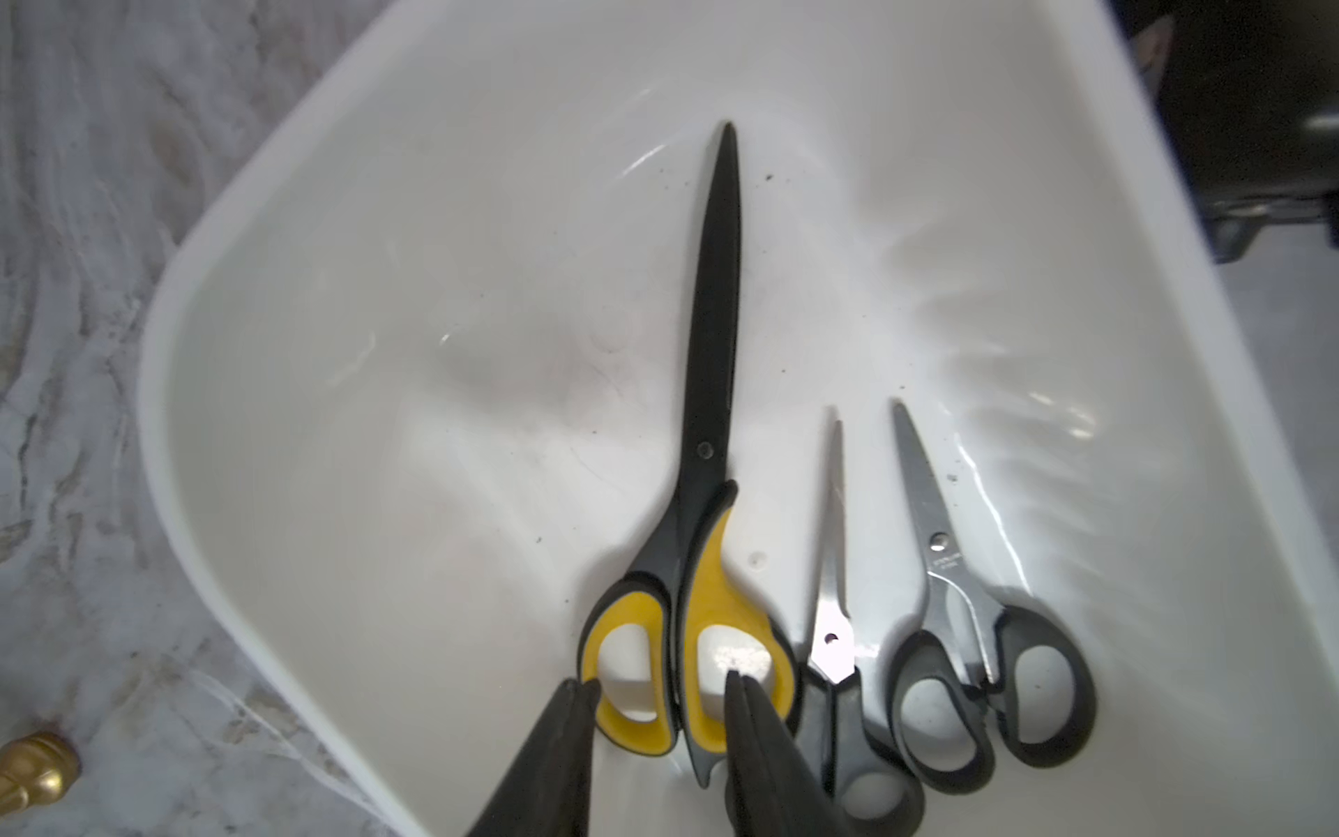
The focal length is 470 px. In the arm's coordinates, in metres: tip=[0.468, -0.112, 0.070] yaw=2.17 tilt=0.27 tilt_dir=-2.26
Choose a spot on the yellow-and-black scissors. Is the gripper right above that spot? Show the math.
Yellow-and-black scissors: at (713, 325)
Spot straight below the gripper: (675, 577)
Offset right in the picture ≈ 0.011 m
Offset up in the picture ≈ 0.069 m
Picture right, in the arm's axes = (cos(yaw), sin(yaw)) = (cos(2.17), sin(2.17)) = (-0.564, 0.826)
Picture up, in the arm's axes = (-sin(yaw), cos(yaw)) = (-0.826, -0.564)
Move = offset right · picture right + offset up · picture up = 0.011 · (-0.564, 0.826) + 0.069 · (-0.826, -0.564) = (-0.063, -0.030) m
Goal = tip + move = (0.468, -0.112) + (-0.063, -0.030) = (0.405, -0.142) m
Length of the move = √((-0.063)² + (-0.030)²) = 0.070 m
Lined up (within 0.02 m)? 0.070 ≥ 0.02, so no
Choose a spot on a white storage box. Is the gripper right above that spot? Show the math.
White storage box: at (300, 224)
Spot straight below the gripper: (675, 577)
Offset right in the picture ≈ -0.059 m
Offset up in the picture ≈ 0.085 m
Picture right, in the arm's axes = (cos(yaw), sin(yaw)) = (cos(2.17), sin(2.17)) = (-0.564, 0.826)
Picture up, in the arm's axes = (-sin(yaw), cos(yaw)) = (-0.826, -0.564)
Move = offset right · picture right + offset up · picture up = -0.059 · (-0.564, 0.826) + 0.085 · (-0.826, -0.564) = (-0.037, -0.097) m
Goal = tip + move = (0.468, -0.112) + (-0.037, -0.097) = (0.431, -0.209) m
Length of the move = √((-0.037)² + (-0.097)²) = 0.104 m
Lined up (within 0.02 m)? 0.104 ≥ 0.02, so no
